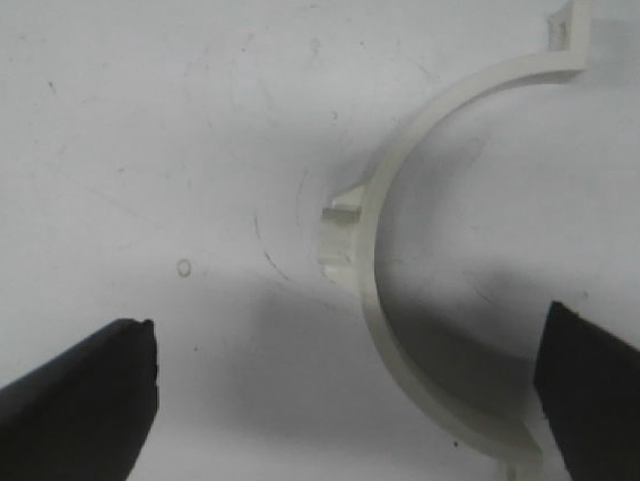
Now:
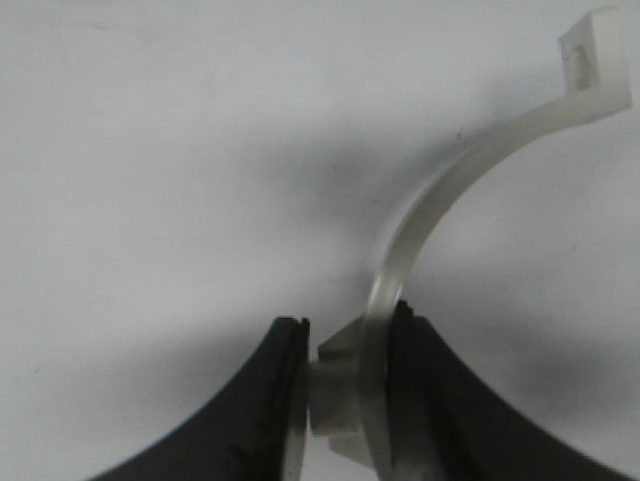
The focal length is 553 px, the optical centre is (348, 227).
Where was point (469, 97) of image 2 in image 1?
out of view
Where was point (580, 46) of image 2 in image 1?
moved
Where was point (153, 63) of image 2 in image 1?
out of view
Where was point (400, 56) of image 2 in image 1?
out of view
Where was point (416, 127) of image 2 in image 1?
out of view
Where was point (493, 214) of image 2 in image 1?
out of view
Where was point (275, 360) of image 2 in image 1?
on the gripper
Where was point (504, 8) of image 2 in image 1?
out of view
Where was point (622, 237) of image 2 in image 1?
out of view
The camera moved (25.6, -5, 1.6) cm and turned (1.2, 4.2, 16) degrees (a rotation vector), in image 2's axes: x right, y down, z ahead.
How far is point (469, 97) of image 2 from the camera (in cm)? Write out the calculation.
Same point in image 1: out of view, so can't triangulate
Depth by eye ~ 18.1 cm
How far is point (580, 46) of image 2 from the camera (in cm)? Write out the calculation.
Same point in image 1: it moved, so can't triangulate
Depth by eye ~ 13.2 cm
